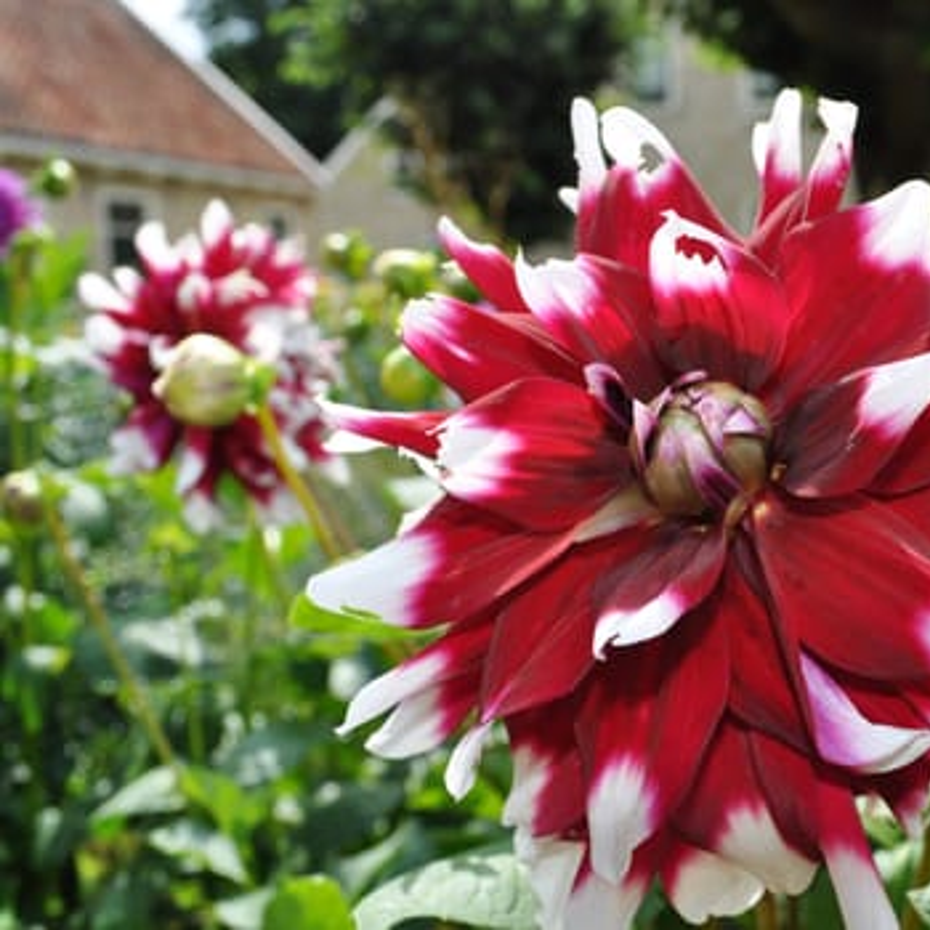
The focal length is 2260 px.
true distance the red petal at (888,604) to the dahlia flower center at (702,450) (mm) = 57
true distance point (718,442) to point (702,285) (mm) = 38
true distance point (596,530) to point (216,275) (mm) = 541
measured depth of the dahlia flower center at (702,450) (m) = 0.53
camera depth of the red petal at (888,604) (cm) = 52
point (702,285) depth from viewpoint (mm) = 540
